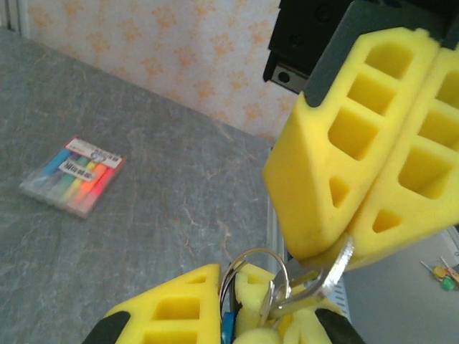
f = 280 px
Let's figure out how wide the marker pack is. Around 3.7 in, I'd say.
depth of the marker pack It's about 16.3 in away.
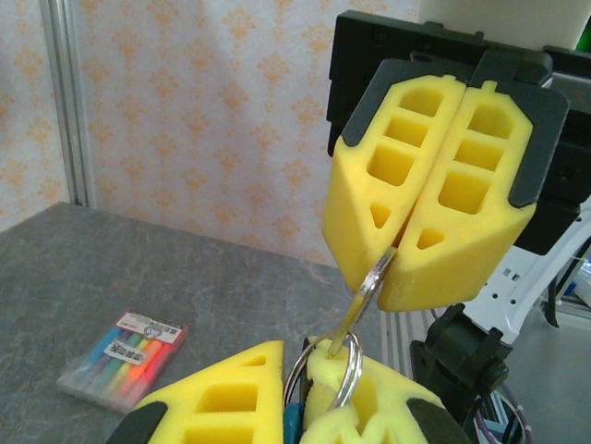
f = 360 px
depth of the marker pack It's about 17.2 in away.
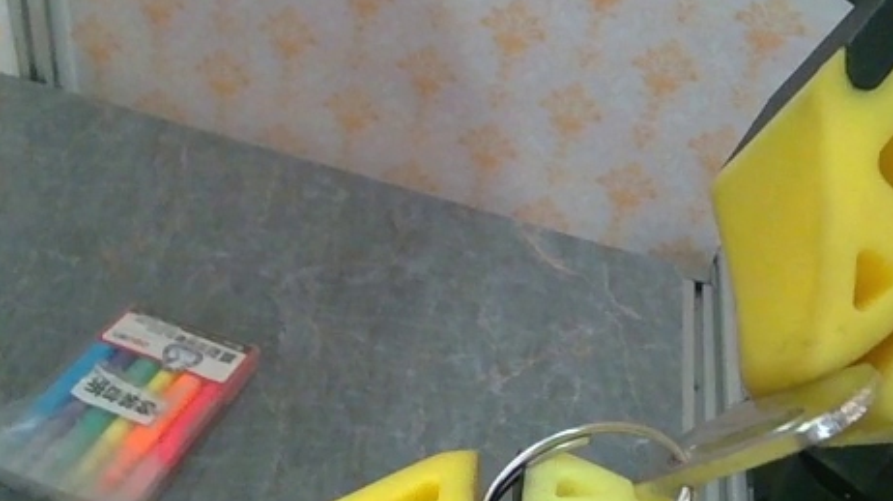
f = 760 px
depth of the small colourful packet It's about 16.1 in away.
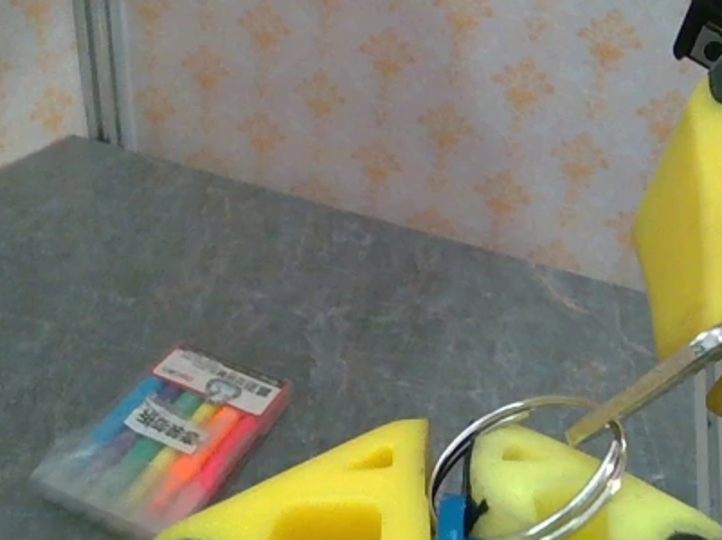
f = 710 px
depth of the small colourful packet It's about 16.4 in away.
